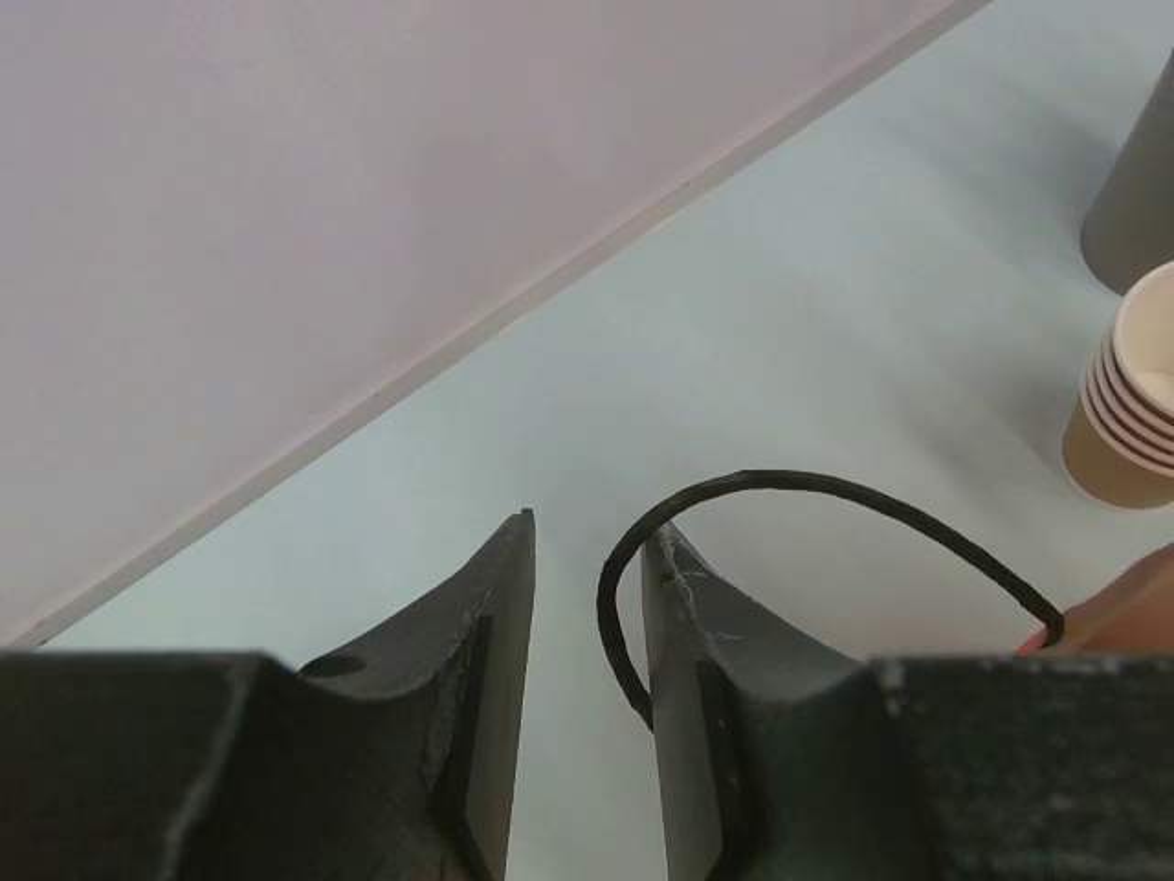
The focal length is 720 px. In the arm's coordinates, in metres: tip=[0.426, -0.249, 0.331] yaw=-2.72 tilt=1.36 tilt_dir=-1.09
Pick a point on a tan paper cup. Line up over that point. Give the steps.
Tan paper cup: pixel (1143, 329)
Where the gripper would land: (740, 706)
Gap right in the picture ≈ 0.223 m
Gap up in the picture ≈ 0.154 m
Picture right, in the arm's axes = (cos(yaw), sin(yaw)) = (cos(-2.72), sin(-2.72)) = (-0.912, -0.409)
Picture up, in the arm's axes = (-sin(yaw), cos(yaw)) = (0.409, -0.912)
Move = gap right × picture right + gap up × picture up = 0.223 × (-0.912, -0.409) + 0.154 × (0.409, -0.912) = (-0.140, -0.232) m
Goal = tip + move = (0.426, -0.249) + (-0.140, -0.232) = (0.286, -0.481) m
Length of the move = √((-0.140)² + (-0.232)²) = 0.271 m
Lined up before moving (within 0.02 m)? 0.271 ≥ 0.02, so no
